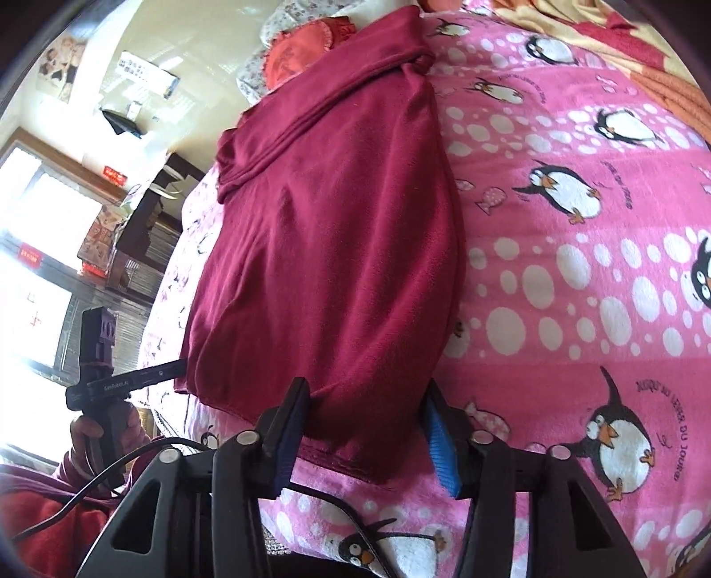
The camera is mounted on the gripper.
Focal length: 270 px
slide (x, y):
not in frame
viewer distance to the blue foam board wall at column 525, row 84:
blue foam board wall not visible
